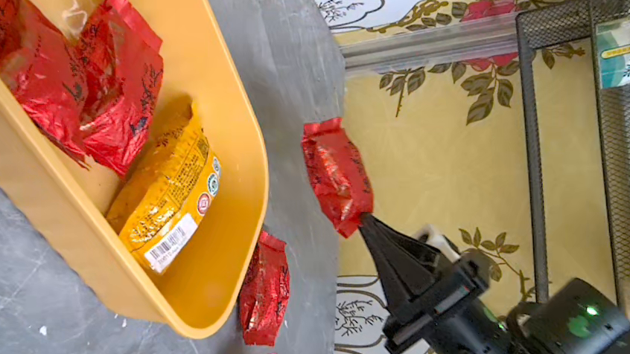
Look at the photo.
**longest dimension the red sachet at x=332, y=157
[1] 3.7 inches [2] 2.6 inches**
1

**Jaw opening for the red sachet at x=332, y=157?
[1] 1.2 inches [2] 1.9 inches [3] 3.0 inches**
2

**Need to know the nearer one: the white label at x=178, y=234 or the red sachet at x=332, y=157.
[1] the white label [2] the red sachet**
1

